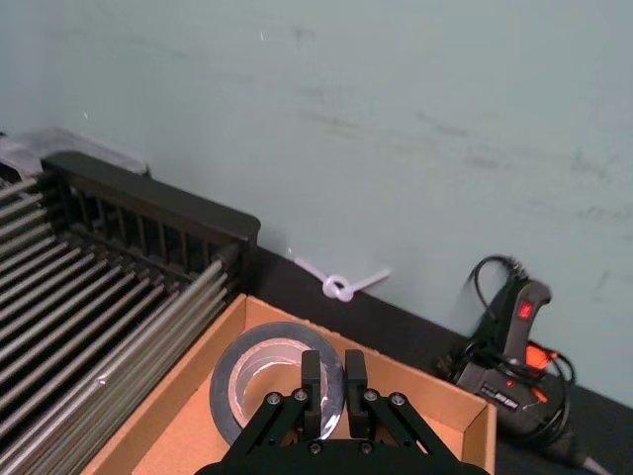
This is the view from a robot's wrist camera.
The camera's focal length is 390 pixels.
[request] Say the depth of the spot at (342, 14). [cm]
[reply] Its depth is about 27.8cm.
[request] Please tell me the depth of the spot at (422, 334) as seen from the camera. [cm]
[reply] Looks like 35.8cm.
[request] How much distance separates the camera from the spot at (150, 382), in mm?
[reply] It's roughly 247mm from the lens.
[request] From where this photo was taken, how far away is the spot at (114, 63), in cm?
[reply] Its depth is about 40.6cm.
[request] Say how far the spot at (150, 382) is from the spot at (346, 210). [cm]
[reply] Best guess: 21.0cm.
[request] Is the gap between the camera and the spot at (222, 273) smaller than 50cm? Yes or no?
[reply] Yes
